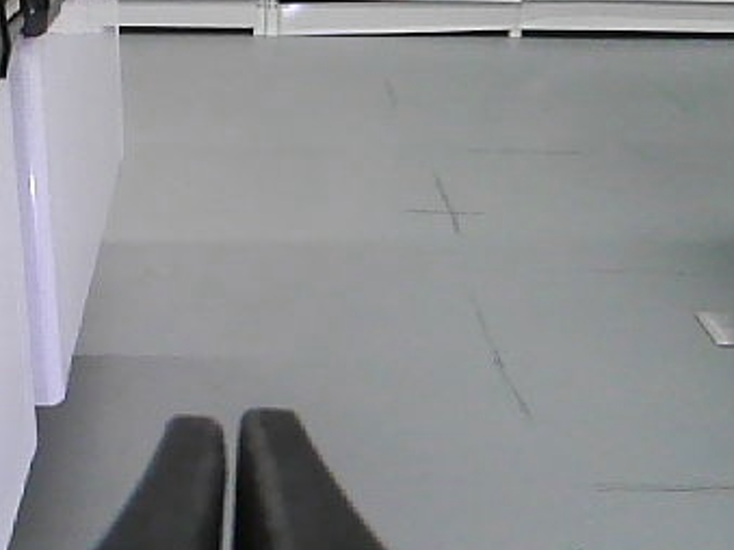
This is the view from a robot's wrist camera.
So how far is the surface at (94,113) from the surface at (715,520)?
1.0 m
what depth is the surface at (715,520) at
1.6 m
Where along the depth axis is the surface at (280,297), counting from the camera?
2.1 m
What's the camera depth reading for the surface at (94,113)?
1.4 m
